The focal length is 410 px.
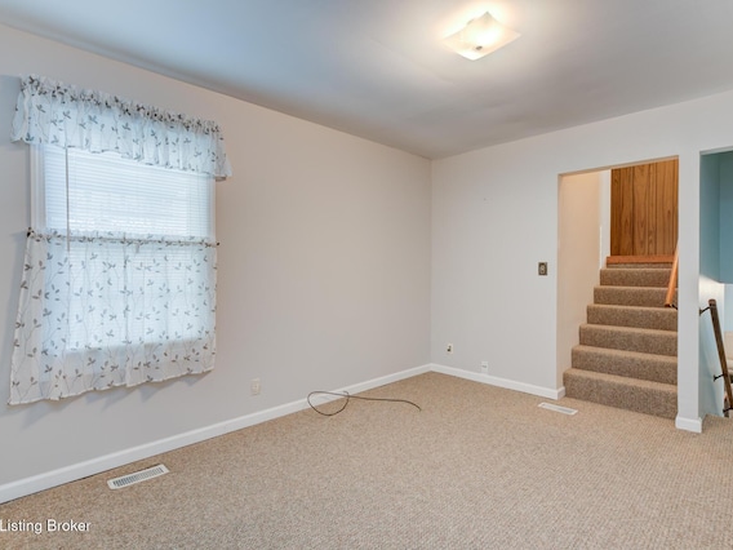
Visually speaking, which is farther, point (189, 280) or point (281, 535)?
point (189, 280)

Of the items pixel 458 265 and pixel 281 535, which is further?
pixel 458 265

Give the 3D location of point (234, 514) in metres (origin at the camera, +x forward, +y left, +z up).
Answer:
(2.00, 0.65, -1.18)

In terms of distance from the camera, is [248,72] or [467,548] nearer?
[467,548]

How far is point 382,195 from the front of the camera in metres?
4.15

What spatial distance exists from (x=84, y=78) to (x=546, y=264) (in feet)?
12.3

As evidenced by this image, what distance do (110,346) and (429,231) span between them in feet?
11.0

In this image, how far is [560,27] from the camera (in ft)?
6.78

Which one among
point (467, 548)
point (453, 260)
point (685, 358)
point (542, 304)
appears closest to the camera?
point (467, 548)

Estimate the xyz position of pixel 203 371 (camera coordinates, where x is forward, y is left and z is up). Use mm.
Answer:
(2765, 1117, -657)

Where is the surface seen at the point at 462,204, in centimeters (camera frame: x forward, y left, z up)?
(444, -104, 76)

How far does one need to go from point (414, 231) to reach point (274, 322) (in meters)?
2.01

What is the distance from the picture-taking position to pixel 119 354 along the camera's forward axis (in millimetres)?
2398

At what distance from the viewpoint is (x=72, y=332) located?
2.24 m

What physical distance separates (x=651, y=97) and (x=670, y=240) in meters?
2.89

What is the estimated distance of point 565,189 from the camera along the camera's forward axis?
389cm

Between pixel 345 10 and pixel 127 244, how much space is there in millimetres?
1775

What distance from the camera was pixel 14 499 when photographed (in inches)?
82.3

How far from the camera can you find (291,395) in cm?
337

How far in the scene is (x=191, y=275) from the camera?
270 centimetres

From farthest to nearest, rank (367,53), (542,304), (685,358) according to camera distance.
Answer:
(542,304) > (685,358) > (367,53)

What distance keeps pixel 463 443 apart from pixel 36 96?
3254mm

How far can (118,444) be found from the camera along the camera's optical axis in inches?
96.5
